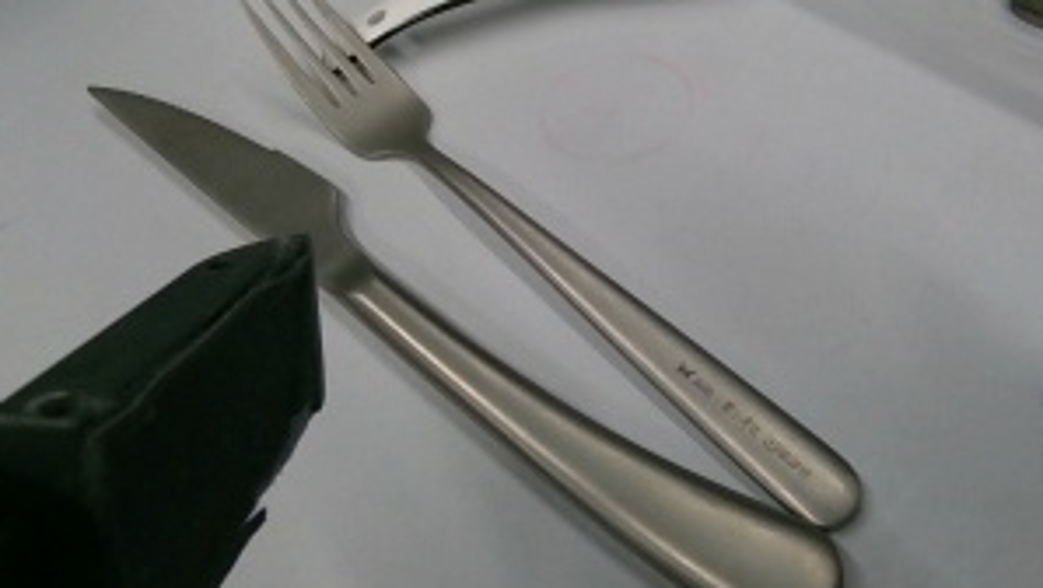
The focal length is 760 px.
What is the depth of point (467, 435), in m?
0.14
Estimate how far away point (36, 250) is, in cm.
19.1
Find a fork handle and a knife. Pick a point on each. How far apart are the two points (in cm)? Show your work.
Fork handle: pixel (810, 477), depth ≈ 12.7 cm
Knife: pixel (750, 561), depth ≈ 12.1 cm
Offset across the image ≈ 1.6 cm
Depth offset = 12.7 − 12.1 = 0.6 cm
Distance = √(offset across the image² + depth offset²) = √(1.6² + 0.6²) = 1.7 cm
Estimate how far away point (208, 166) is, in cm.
19.6
